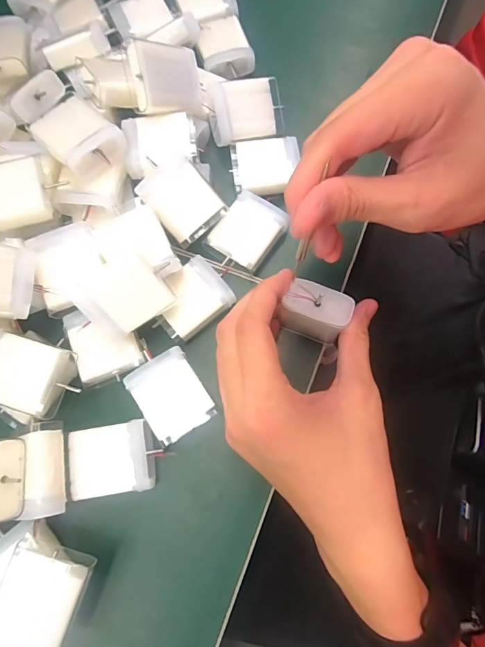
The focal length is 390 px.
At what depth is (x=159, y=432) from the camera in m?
0.240

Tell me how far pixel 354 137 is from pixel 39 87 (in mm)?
249

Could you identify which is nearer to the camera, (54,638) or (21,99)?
(54,638)

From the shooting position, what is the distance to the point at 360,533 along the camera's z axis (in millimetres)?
191

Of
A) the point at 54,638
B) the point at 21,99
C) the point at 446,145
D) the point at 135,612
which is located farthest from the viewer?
the point at 21,99

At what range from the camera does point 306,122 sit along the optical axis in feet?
1.032

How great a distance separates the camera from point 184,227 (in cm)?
26.8

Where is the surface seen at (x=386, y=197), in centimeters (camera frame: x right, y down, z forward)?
(6.4, -5.5, 17.0)

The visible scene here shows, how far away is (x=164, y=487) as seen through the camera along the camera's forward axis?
0.804 feet

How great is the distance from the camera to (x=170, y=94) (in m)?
0.270

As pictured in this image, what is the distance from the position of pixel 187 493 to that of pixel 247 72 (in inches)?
12.91

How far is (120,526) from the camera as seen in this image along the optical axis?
0.239 meters

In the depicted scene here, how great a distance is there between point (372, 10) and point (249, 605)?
55.6cm

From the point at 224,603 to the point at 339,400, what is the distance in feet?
0.458

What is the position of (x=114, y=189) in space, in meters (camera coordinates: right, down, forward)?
(-0.086, -0.091, 0.266)

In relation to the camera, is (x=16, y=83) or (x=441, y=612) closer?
(x=441, y=612)

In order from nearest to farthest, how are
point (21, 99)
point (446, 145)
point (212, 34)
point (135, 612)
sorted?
point (446, 145), point (135, 612), point (21, 99), point (212, 34)

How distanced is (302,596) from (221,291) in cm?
29.5

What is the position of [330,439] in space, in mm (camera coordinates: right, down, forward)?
(44, 58, 192)

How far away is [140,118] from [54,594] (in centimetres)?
29.3

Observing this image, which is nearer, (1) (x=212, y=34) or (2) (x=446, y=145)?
(2) (x=446, y=145)

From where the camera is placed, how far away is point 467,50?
2.485 feet

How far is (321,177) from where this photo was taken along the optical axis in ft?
0.552
